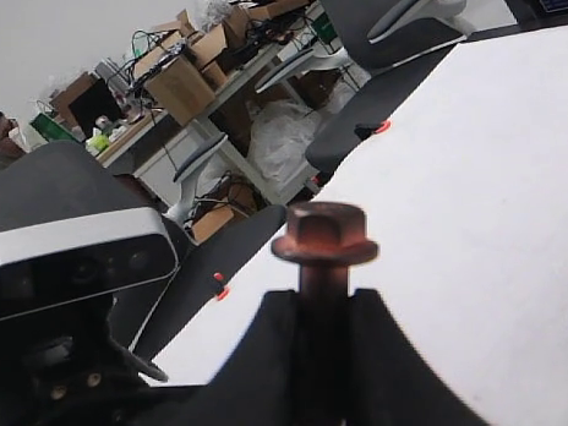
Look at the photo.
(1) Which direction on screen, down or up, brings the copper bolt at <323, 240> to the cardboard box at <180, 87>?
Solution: up
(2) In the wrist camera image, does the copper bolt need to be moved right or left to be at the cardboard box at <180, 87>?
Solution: left
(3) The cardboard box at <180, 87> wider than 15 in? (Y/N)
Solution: N
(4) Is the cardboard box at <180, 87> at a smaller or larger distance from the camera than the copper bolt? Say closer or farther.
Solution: farther
